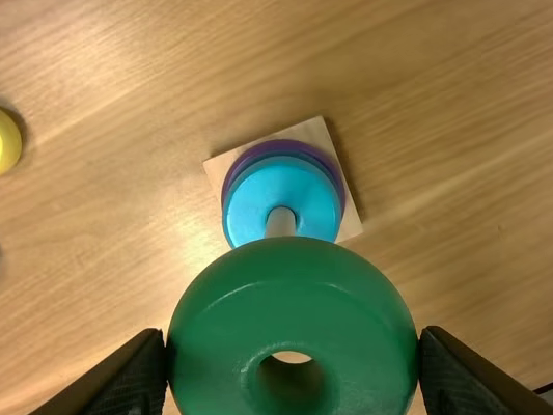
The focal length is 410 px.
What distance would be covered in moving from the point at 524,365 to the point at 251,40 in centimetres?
32.2

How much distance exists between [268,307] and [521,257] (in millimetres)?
281

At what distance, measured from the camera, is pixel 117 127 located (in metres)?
0.281

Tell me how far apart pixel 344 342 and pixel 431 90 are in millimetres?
233

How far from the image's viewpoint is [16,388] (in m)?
0.333

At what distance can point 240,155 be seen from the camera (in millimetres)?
263

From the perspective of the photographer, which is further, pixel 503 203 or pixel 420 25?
pixel 503 203

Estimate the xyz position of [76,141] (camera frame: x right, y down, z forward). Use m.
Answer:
(-0.140, -0.046, 0.284)

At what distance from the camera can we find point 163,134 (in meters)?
0.282

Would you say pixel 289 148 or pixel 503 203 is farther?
pixel 503 203

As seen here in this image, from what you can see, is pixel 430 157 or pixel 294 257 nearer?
pixel 294 257

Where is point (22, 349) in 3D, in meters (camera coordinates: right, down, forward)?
(-0.202, 0.113, 0.324)

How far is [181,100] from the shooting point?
0.276 metres

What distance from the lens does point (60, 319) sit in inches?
12.49

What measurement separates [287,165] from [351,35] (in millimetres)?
116

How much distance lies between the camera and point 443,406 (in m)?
0.065

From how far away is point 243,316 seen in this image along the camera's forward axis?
0.279 ft

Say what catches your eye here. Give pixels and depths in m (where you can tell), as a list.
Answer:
- peg (279,224): 0.188 m
- purple ring (279,146)
- dark green ring (211,349)
- light blue ring (259,199)
